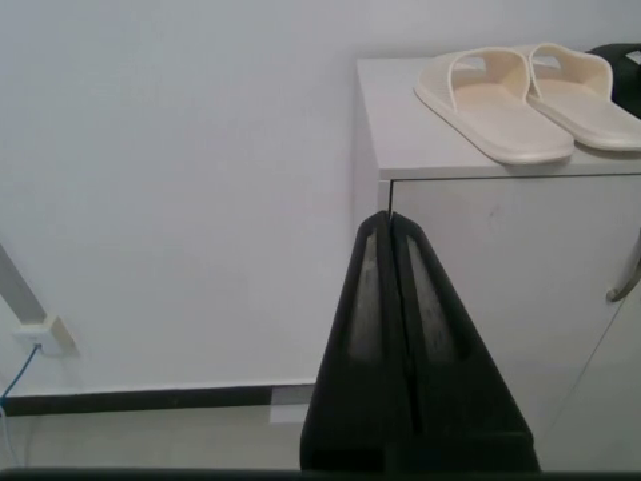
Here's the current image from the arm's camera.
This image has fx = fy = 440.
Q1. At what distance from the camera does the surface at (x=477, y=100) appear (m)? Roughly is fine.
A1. Its depth is about 0.34 m.

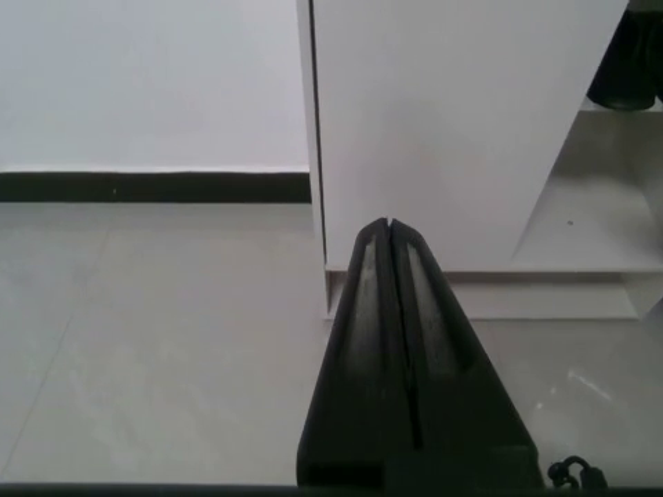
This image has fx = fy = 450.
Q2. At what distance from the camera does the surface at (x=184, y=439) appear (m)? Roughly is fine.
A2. Its depth is about 0.55 m.

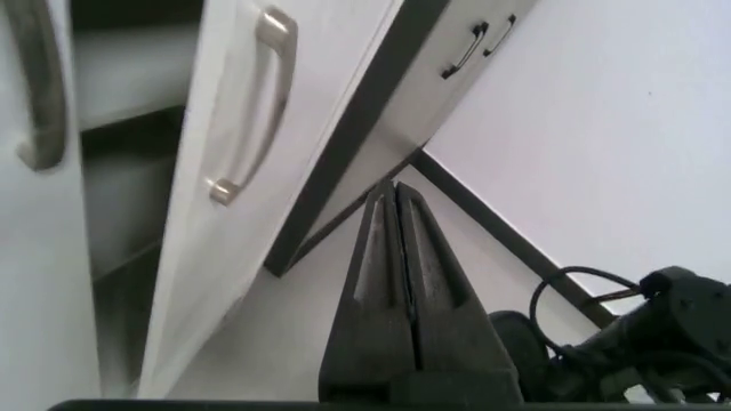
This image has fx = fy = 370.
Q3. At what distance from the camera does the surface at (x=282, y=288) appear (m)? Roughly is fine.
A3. Its depth is about 0.86 m.

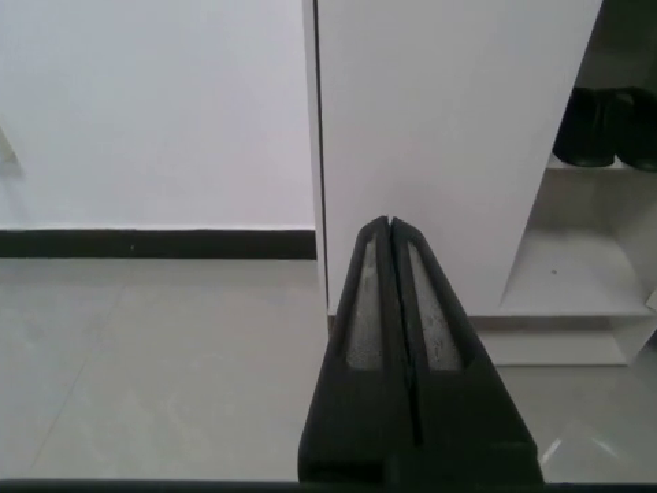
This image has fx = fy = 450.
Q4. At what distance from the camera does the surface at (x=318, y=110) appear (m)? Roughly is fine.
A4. Its depth is about 0.39 m.

